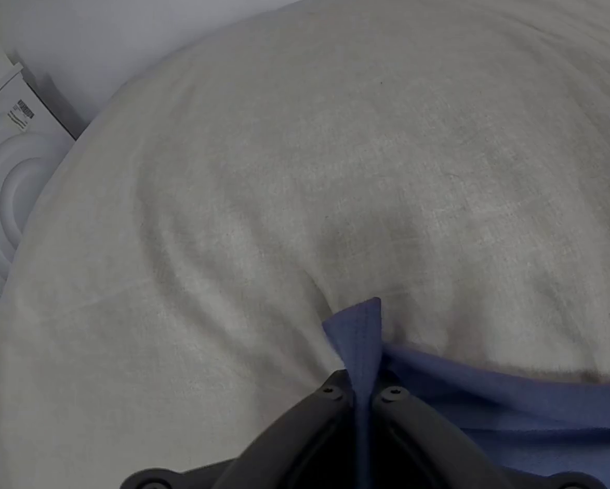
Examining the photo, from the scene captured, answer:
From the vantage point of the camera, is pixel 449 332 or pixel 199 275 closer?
pixel 449 332

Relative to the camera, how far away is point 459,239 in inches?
4.17

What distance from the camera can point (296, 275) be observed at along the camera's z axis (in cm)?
12.8

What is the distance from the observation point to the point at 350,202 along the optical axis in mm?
136

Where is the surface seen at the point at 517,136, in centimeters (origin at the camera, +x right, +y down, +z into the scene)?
(10.7, -5.8, 11.8)

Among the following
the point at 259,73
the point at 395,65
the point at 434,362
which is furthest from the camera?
the point at 259,73

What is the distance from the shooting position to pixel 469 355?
0.084m

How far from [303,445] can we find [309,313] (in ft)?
0.190

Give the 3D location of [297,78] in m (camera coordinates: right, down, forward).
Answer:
(-0.012, -0.141, 0.230)

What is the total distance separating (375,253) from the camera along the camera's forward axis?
118mm

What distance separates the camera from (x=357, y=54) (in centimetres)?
22.0

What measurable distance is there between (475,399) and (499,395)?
0.010 meters

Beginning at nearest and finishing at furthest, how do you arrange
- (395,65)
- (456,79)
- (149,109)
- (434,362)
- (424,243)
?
(434,362) → (424,243) → (456,79) → (395,65) → (149,109)

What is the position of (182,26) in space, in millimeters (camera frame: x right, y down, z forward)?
(-365, -574, 623)

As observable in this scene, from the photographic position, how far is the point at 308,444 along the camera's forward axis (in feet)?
0.211

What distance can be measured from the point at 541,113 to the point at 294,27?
35.5 centimetres

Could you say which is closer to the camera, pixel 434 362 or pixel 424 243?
pixel 434 362

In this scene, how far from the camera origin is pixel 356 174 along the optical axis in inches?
5.67

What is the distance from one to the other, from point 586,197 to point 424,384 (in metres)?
0.110

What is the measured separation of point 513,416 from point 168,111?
1.349 ft

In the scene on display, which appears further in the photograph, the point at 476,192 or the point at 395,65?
the point at 395,65

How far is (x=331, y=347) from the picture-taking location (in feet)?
0.344

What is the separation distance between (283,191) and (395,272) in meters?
0.077
